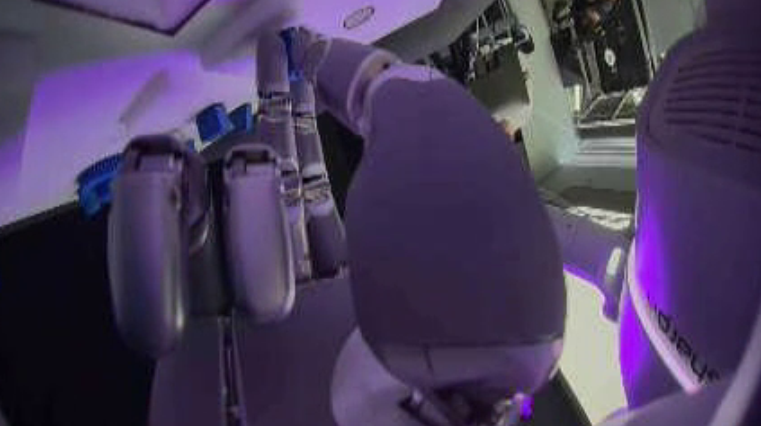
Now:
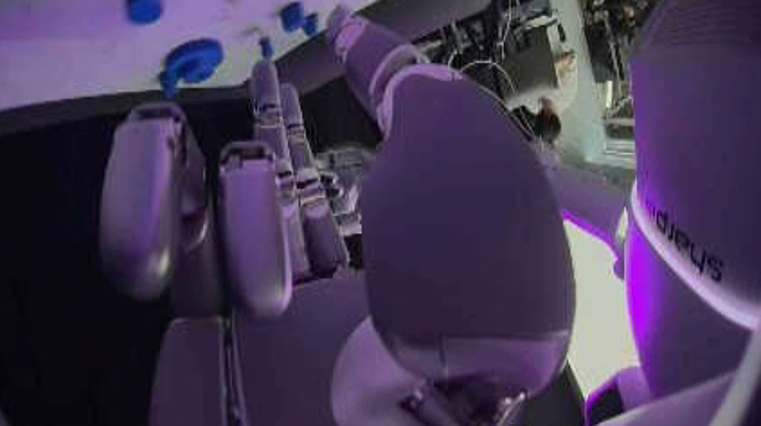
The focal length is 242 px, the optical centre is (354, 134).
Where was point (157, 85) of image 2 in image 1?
[85, 193]
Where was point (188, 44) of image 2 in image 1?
[100, 163]
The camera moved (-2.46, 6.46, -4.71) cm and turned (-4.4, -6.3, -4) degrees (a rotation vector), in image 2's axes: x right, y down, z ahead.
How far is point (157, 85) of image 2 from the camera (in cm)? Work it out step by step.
Match in image 1: (85, 193)
Lens distortion: too large to triangulate
Depth by eye ≈ 23.1 cm
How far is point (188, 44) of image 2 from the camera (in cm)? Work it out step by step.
Match in image 1: (100, 163)
Lens distortion: too large to triangulate
Depth by eye ≈ 19.5 cm
